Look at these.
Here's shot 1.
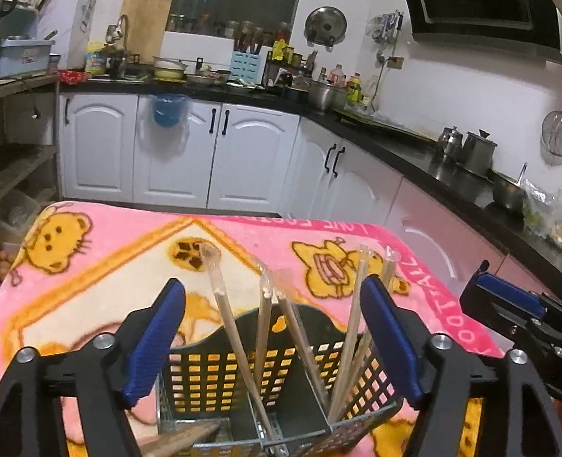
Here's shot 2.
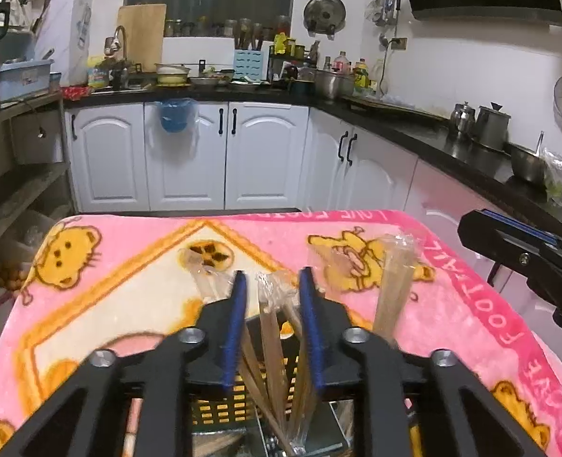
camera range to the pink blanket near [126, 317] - 0.327 metres
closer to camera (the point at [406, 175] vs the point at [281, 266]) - The point at [281, 266]
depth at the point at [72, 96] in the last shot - 1.004 metres
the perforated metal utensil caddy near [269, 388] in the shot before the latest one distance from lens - 0.239 metres
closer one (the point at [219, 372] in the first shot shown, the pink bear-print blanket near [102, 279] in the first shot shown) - The point at [219, 372] in the first shot shown
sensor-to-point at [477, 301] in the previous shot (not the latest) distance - 0.133 metres
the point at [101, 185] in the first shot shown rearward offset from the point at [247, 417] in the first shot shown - 1.143 metres
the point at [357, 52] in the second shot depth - 1.744 metres
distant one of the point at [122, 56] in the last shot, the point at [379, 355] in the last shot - The point at [122, 56] in the last shot
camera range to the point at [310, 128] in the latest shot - 1.406 metres
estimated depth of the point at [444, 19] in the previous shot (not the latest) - 0.957 metres
